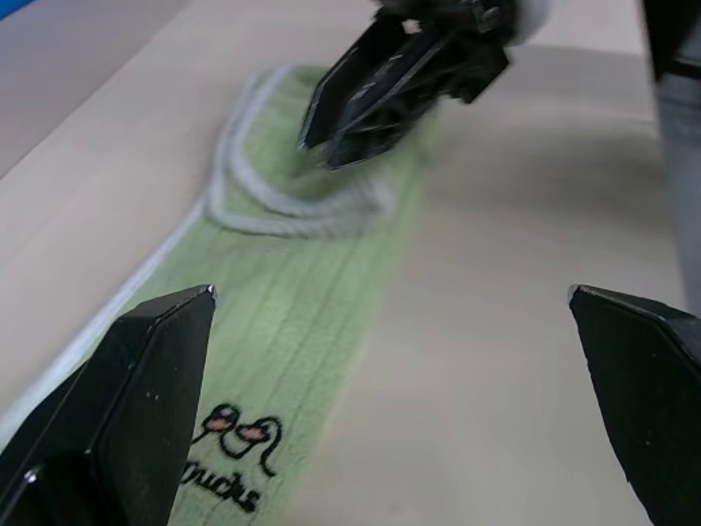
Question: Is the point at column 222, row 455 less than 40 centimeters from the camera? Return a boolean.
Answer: true

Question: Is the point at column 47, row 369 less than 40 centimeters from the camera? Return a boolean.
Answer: true

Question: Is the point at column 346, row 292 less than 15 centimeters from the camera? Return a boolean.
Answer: false

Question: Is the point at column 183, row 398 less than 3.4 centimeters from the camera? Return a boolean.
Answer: false

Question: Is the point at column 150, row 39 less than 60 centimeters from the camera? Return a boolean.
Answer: true

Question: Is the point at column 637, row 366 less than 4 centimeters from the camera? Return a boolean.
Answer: false

